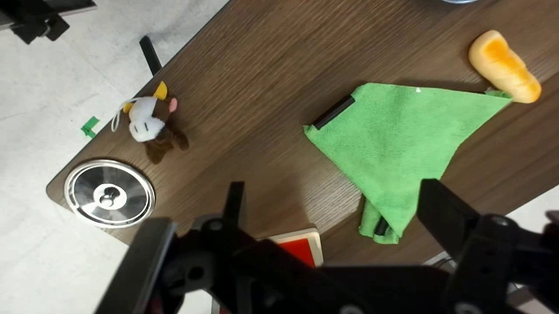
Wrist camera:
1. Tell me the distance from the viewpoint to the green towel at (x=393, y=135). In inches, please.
About 13.9 inches.
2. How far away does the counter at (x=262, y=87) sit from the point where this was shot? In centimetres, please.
32.5 centimetres.
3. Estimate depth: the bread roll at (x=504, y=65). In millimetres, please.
Close to 302 millimetres.
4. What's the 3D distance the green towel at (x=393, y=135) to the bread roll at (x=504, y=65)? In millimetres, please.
Looks like 118 millimetres.
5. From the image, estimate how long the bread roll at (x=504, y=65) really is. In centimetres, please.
close to 8.8 centimetres
